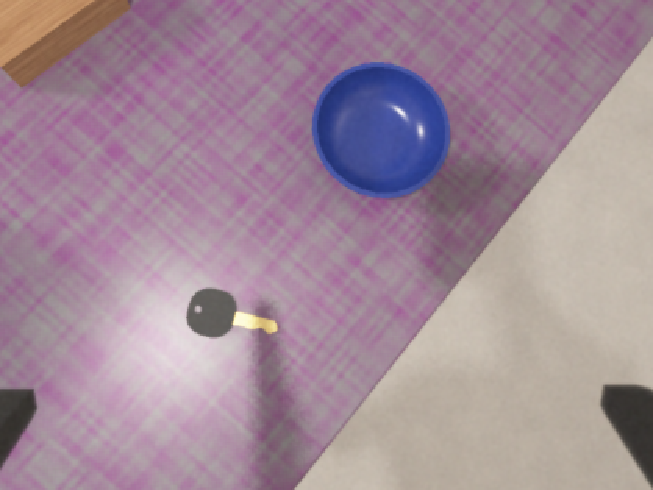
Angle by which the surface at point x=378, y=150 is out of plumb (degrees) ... 90
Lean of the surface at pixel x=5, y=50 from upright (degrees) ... 89
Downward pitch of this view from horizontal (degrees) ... 80
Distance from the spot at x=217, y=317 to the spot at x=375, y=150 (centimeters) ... 13.9
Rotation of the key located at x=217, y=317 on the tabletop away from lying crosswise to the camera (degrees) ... 14
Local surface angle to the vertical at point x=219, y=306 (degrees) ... 90
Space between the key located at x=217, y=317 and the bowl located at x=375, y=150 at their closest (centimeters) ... 8.8
